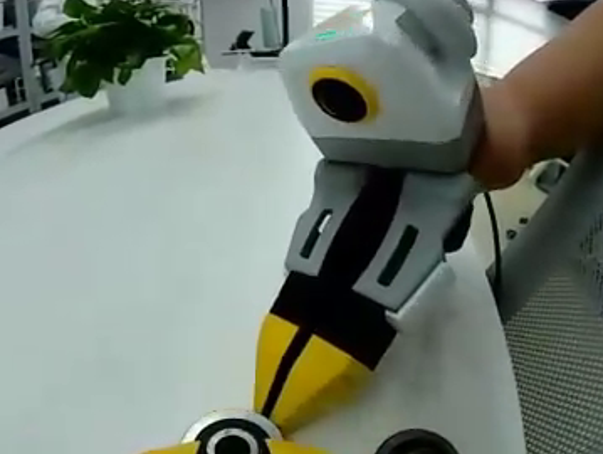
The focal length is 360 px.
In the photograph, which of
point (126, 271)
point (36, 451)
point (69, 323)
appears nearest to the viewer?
point (36, 451)

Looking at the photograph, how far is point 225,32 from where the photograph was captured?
14.443ft

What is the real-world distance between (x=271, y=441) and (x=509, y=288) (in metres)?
0.234

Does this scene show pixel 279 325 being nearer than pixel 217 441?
No

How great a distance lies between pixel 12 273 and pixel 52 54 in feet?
1.909

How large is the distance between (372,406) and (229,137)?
1.495 ft

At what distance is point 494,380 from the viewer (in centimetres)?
17.0

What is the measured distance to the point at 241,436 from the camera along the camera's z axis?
0.114 m

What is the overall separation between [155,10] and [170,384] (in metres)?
0.768

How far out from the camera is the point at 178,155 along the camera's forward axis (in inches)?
17.48

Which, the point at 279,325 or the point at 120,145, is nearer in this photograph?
the point at 279,325

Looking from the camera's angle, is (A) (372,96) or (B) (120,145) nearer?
(A) (372,96)

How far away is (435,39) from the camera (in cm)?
10.8

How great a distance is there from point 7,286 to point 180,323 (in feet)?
0.496

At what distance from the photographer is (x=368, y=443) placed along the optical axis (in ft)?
0.444

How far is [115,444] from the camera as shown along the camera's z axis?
0.385 ft

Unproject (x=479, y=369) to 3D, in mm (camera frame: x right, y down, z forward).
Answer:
(107, 77, 177)

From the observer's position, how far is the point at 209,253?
9.87 inches

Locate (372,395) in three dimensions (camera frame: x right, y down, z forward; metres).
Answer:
(0.037, 0.081, 0.158)

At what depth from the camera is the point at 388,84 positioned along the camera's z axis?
108mm

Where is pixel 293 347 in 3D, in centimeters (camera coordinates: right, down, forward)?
(-0.3, 5.1, 14.7)

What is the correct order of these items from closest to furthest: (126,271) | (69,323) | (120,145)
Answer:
(69,323) → (126,271) → (120,145)
